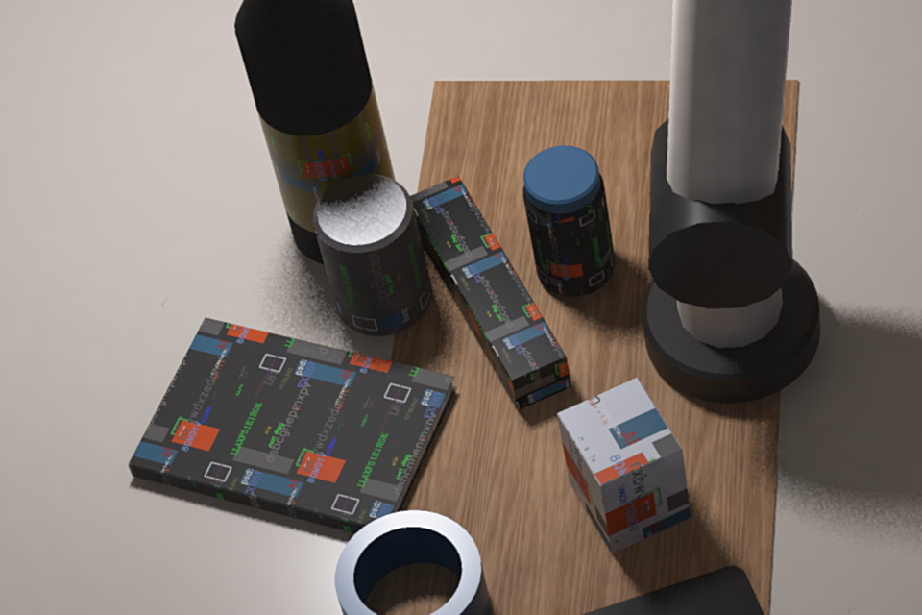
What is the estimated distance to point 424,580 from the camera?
2.010 meters

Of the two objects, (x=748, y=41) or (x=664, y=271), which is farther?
(x=664, y=271)

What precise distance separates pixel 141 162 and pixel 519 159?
307mm

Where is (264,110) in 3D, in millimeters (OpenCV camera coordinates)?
(-143, -144, 2072)

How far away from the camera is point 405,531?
6.518ft

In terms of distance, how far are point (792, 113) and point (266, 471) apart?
0.509 meters

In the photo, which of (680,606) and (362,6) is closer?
(680,606)

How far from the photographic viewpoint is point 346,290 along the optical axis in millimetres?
2106

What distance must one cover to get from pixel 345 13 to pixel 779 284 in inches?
14.30

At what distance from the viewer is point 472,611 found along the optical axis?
1.947 metres

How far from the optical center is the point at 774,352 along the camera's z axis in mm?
2047

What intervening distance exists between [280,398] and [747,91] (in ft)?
1.528

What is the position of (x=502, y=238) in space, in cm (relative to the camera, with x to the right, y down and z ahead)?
(3.2, -5.3, 218.9)

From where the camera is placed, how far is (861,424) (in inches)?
80.48

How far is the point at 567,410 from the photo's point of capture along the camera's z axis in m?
1.975

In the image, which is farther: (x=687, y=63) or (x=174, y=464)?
(x=174, y=464)

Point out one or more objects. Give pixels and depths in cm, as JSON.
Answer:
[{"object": "book", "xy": [293, 427], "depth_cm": 208.8}, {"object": "can", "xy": [373, 255], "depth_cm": 206.5}]

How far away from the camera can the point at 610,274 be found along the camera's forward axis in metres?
2.141
